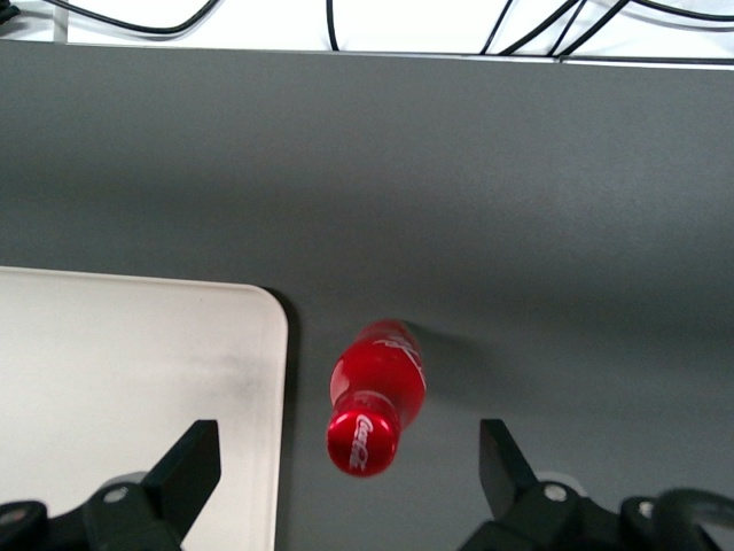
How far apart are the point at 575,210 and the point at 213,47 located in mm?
311

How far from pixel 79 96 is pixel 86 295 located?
6.37 inches

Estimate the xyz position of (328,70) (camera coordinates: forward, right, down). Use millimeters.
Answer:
(344, -34, -160)

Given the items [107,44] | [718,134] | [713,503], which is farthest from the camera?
[107,44]

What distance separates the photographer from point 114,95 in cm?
35.4

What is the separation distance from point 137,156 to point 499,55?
0.980 feet

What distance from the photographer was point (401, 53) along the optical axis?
1.137 ft

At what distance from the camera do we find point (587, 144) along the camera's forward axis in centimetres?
33.3

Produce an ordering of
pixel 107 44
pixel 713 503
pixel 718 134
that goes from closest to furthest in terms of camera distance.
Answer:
pixel 713 503 → pixel 718 134 → pixel 107 44

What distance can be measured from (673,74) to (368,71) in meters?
0.229

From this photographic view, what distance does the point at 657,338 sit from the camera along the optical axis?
13.04 inches

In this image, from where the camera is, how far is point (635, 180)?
0.331 meters

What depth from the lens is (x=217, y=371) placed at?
35.1cm

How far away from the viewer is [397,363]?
0.218 meters

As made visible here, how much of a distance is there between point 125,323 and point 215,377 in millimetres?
86

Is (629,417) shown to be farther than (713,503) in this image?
Yes

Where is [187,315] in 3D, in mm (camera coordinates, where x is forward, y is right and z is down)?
(352, -148, 31)

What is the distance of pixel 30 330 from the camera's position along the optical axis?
1.184 feet

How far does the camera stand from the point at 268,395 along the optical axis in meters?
0.349

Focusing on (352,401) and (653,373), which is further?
(653,373)

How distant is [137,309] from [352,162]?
0.210 metres

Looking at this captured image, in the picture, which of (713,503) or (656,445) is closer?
(713,503)

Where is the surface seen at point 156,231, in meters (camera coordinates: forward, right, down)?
(0.354, -0.173, -0.036)
